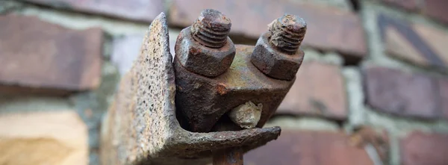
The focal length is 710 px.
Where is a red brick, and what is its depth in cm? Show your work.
Position in the image: (401, 92)
Edges: (364, 81), (438, 105)
Span in the image = sqrt((438 - 364)^2 + (105 - 81)^2) = 78 px
Physical span ≈ 11.5 cm
Depth = focal length * physical span / span in the image = 710 * 11.5 / 78 = 104.7 cm
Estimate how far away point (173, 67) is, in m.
0.531
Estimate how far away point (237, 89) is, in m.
0.528
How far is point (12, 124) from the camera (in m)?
0.777
